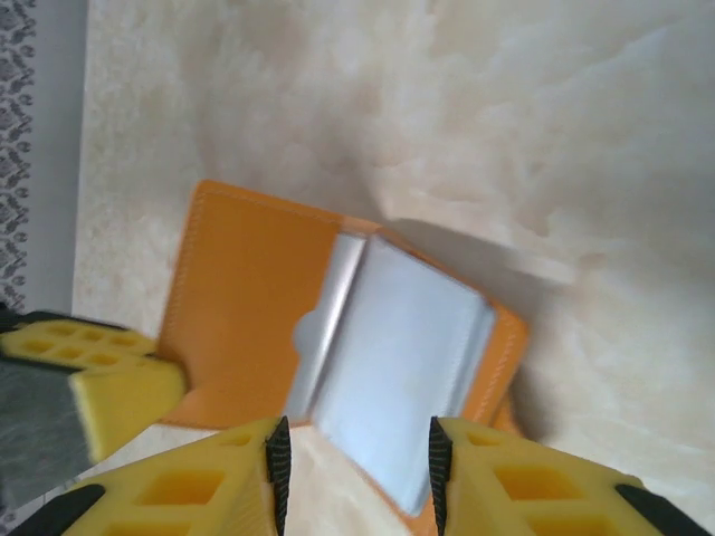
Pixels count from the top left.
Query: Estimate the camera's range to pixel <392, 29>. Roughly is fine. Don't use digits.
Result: nineteen centimetres
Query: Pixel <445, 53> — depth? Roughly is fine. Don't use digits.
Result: seventeen centimetres
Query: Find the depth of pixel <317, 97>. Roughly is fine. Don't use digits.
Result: twenty-two centimetres
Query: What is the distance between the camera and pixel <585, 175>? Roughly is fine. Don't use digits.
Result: thirteen centimetres
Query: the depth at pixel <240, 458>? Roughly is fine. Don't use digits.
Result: seven centimetres
